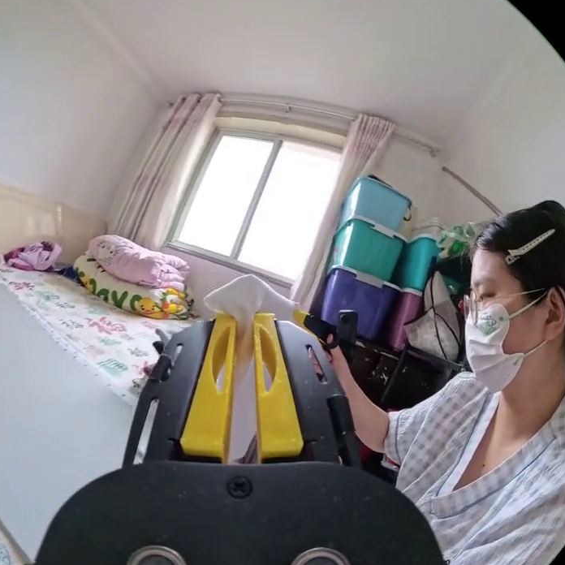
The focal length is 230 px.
The distance between the lens and the surface at x=169, y=230 is 2.3 metres.
The image puts the surface at x=98, y=226 at a depth of 2.1 metres.
The range from the camera to the surface at x=174, y=119 is 2.2 metres.
As the crow flies, the surface at x=197, y=269 to the surface at x=98, y=226 is 1.5 metres.
The surface at x=174, y=119 and the surface at x=200, y=123 sit about 0.4 metres from each other.
In this image, the depth of the surface at x=128, y=388 is roughly 0.6 metres.
